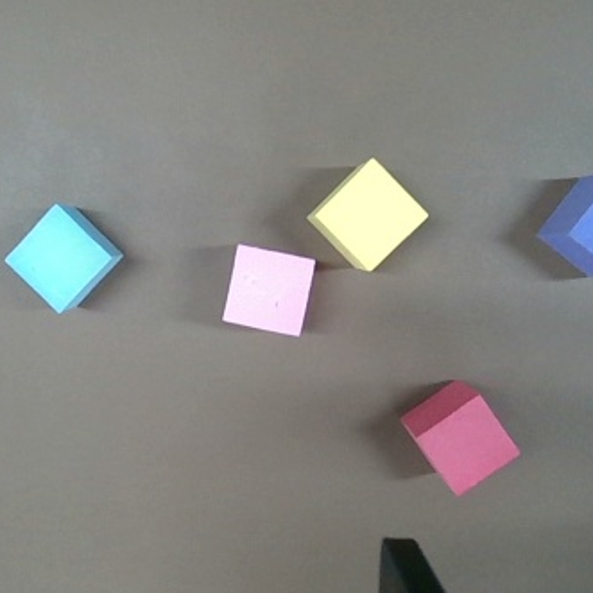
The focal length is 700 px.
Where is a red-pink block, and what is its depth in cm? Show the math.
Position in the image: (457, 432)
Edge pixels: (432, 396), (488, 476)
Size in pixels = sqrt((488 - 432)^2 + (476 - 396)^2) = 98 px
Actual size: about 7.6 cm
Distance = focal length * actual size / size in pixels = 700 * 7.6 / 98 = 54.3 cm
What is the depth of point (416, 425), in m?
0.56
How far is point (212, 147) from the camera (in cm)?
57.8
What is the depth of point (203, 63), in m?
0.57
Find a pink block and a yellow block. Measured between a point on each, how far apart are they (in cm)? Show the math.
Pink block: at (271, 282), depth: about 52.8 cm
Yellow block: at (369, 214), depth: about 51.9 cm
Offset in the image plane: about 8.9 cm
Depth offset = 52.8 - 51.9 = 0.9 cm
Distance = sqrt(offset in the image plane^2 + depth offset^2) = sqrt(8.9^2 + 0.9^2) = 8.9 cm
